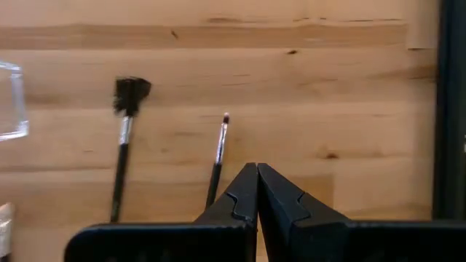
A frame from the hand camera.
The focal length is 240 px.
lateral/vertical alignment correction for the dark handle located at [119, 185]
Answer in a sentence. In the plane perpendicular to the gripper's axis, the tool must move to align with the dark handle located at [119, 185] by 102 mm to the left and 47 mm down.
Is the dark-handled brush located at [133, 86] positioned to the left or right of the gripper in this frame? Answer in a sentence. The dark-handled brush located at [133, 86] lies to the gripper's left.
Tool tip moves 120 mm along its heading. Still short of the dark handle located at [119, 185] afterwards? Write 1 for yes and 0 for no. 0
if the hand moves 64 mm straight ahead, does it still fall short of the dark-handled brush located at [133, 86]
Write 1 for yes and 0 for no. 1
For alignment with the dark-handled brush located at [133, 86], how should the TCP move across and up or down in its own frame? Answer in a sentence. The in-plane displacement from the gripper axis to the dark-handled brush located at [133, 86] amounts to 89 mm to the left and 25 mm up.
